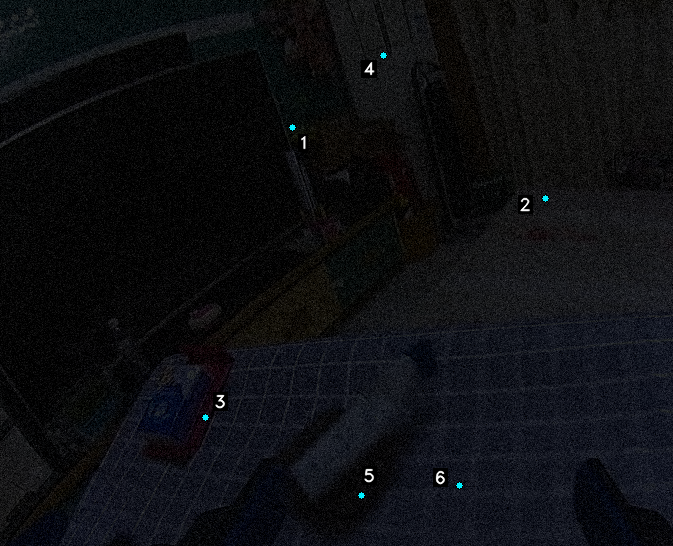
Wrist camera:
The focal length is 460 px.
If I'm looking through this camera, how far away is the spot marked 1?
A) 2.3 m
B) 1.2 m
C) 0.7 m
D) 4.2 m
A)
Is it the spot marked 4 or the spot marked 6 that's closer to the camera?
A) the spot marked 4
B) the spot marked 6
B)
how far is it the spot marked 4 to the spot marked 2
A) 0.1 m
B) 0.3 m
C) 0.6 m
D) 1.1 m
D)
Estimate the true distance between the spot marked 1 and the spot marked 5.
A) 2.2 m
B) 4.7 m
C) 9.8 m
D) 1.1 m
A)
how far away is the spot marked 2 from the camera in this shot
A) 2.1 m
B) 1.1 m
A)
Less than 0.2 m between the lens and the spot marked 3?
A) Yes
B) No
B)
